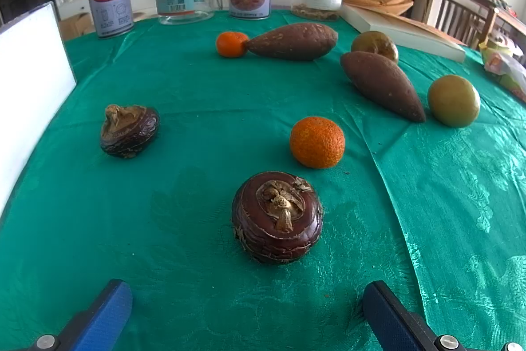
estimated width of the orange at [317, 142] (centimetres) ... 3.2
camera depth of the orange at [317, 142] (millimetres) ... 142
